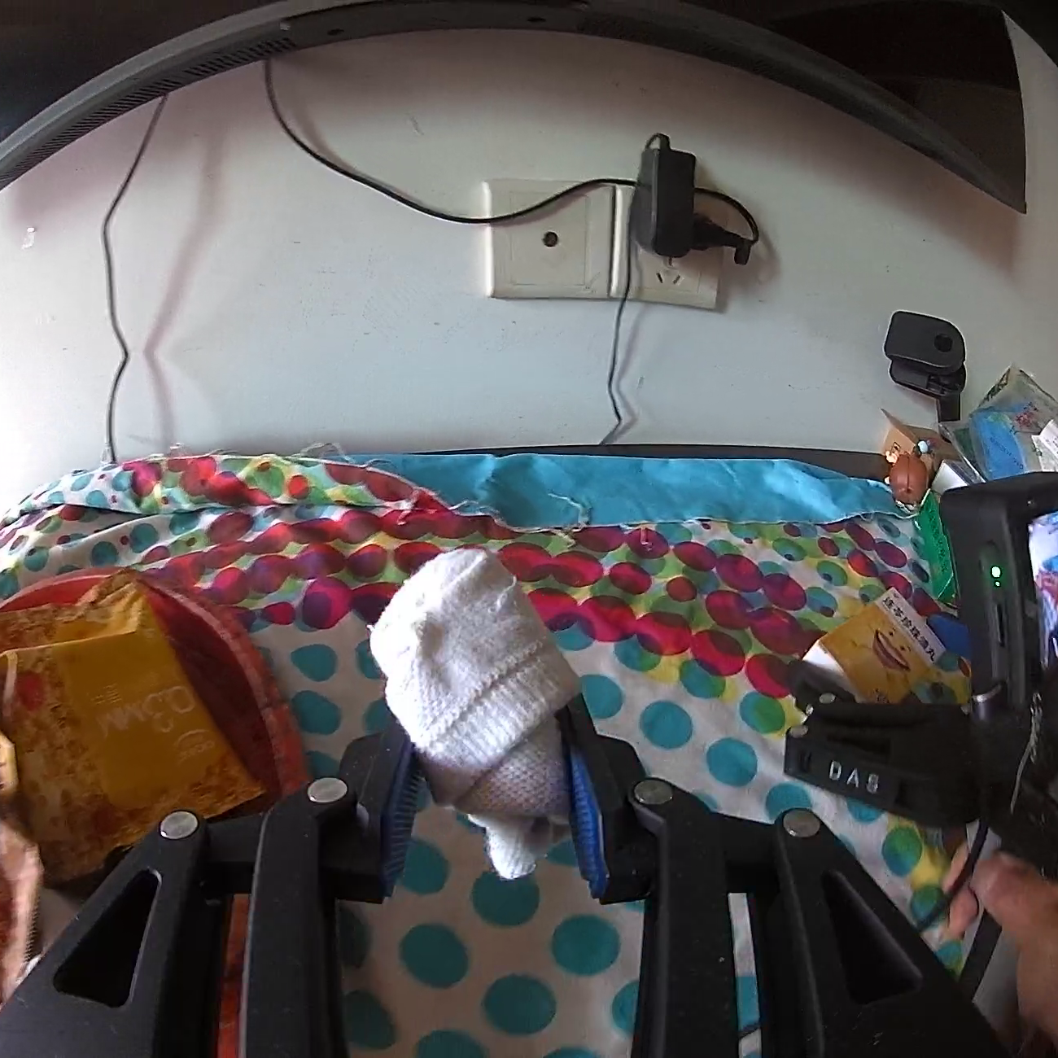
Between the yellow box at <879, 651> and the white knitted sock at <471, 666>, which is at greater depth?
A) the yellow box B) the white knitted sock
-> A)
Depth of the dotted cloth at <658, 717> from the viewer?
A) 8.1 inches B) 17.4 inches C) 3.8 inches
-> A)
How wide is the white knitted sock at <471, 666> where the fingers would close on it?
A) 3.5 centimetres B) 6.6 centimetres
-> A)
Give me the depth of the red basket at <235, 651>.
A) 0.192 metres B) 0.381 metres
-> A)
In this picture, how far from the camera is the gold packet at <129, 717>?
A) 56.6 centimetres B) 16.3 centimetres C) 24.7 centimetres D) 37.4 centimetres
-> B)
